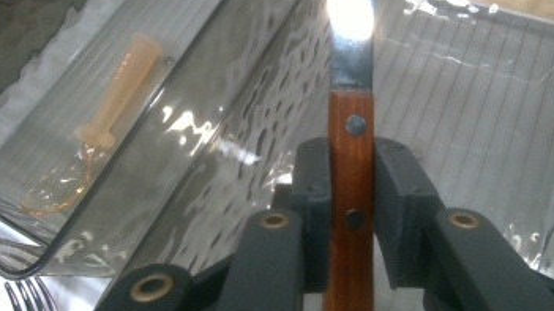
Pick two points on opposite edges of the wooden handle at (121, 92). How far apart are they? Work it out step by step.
Physical size ≈ 8.0 cm
Opposite edges: (90, 144), (153, 41)
Size in the image = √((153 - 90)² + (144 - 41)²) = 121 px
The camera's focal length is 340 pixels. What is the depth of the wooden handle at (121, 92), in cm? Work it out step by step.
Distance from the camera = focal length · physical size / size in the image = 340 · 8.0 / 121 = 22.5 cm
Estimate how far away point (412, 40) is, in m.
0.235
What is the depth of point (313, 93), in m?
0.220
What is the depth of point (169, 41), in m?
0.255
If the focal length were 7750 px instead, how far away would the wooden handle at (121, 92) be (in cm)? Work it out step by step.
Distance from the camera = focal length · physical size / size in the image = 7750 · 8.0 / 121 = 512.4 cm
